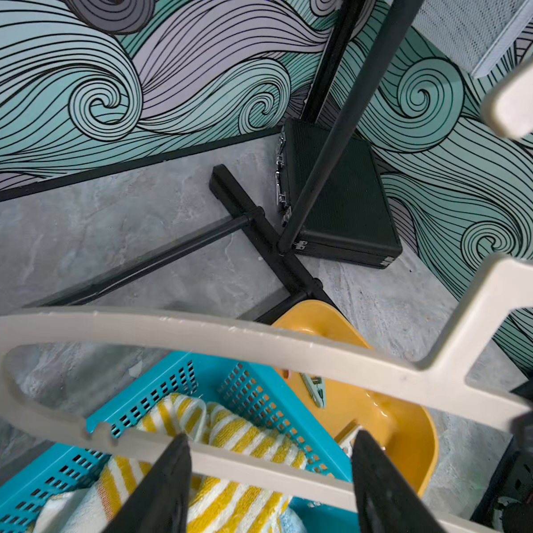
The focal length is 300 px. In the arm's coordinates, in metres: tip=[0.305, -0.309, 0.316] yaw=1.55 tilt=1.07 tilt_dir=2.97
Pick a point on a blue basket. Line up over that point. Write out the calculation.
Blue basket: at (243, 385)
Spot straight below the gripper: (229, 460)
Error right in the image ≈ 0.030 m
Error up in the image ≈ 0.076 m
Image right, in the arm's axes = (cos(yaw), sin(yaw)) = (cos(1.55), sin(1.55)) = (0.021, 1.000)
Image up, in the arm's axes = (-sin(yaw), cos(yaw)) = (-1.000, 0.021)
Move = error right × image right + error up × image up = 0.030 × (0.021, 1.000) + 0.076 × (-1.000, 0.021) = (-0.075, 0.032) m
New position = tip + move = (0.305, -0.309) + (-0.075, 0.032) = (0.230, -0.277) m
Length of the move = √((-0.075)² + 0.032²) = 0.082 m
Lined up already (within 0.02 m)? 0.082 ≥ 0.02, so no
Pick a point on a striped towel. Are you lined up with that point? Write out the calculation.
Striped towel: at (228, 506)
Spot straight below the gripper: (229, 460)
Error right in the image ≈ 0.012 m
Error up in the image ≈ -0.024 m
Image right, in the arm's axes = (cos(yaw), sin(yaw)) = (cos(1.55), sin(1.55)) = (0.021, 1.000)
Image up, in the arm's axes = (-sin(yaw), cos(yaw)) = (-1.000, 0.021)
Move = error right × image right + error up × image up = 0.012 × (0.021, 1.000) + (-0.024) × (-1.000, 0.021) = (0.024, 0.011) m
New position = tip + move = (0.305, -0.309) + (0.024, 0.011) = (0.329, -0.298) m
Length of the move = √(0.024² + 0.011²) = 0.026 m
Lined up (within 0.02 m)? 0.026 ≥ 0.02, so no
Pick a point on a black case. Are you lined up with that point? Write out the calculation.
Black case: at (347, 232)
Spot straight below the gripper: (229, 460)
Error right in the image ≈ 0.197 m
Error up in the image ≈ 0.324 m
Image right, in the arm's axes = (cos(yaw), sin(yaw)) = (cos(1.55), sin(1.55)) = (0.021, 1.000)
Image up, in the arm's axes = (-sin(yaw), cos(yaw)) = (-1.000, 0.021)
Move = error right × image right + error up × image up = 0.197 × (0.021, 1.000) + 0.324 × (-1.000, 0.021) = (-0.320, 0.204) m
New position = tip + move = (0.305, -0.309) + (-0.320, 0.204) = (-0.015, -0.105) m
Length of the move = √((-0.320)² + 0.204²) = 0.379 m
Lined up (within 0.02 m)? 0.379 ≥ 0.02, so no
